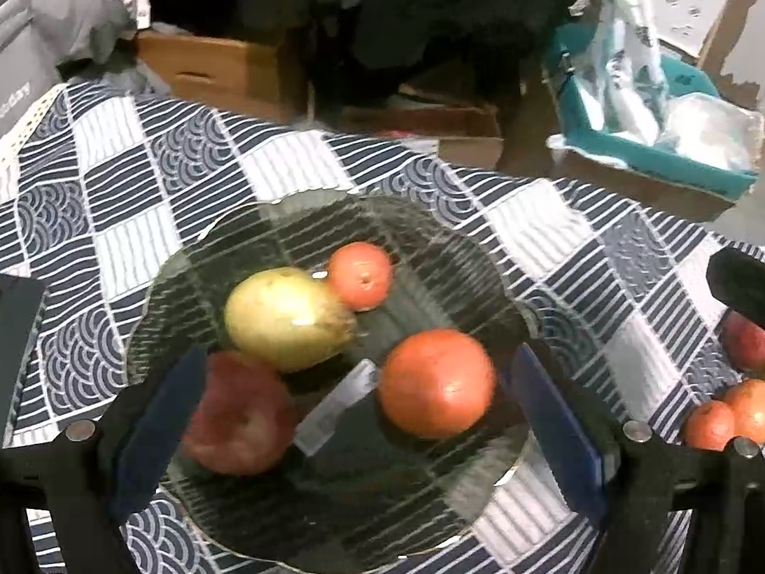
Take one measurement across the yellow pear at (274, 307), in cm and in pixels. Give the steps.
Actual size ~ 6.6 cm
Edges: (247, 278), (321, 360)
Size in the image = sqrt((321 - 247)**2 + (360 - 278)**2) = 110 px
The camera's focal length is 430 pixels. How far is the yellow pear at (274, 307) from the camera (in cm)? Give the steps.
Depth = focal length * actual size / size in the image = 430 * 6.6 / 110 = 25.8 cm
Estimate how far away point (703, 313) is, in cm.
30.5
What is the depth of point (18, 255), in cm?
29.4
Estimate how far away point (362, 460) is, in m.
0.240
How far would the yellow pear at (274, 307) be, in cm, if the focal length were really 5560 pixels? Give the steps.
Depth = focal length * actual size / size in the image = 5560 * 6.6 / 110 = 333.6 cm
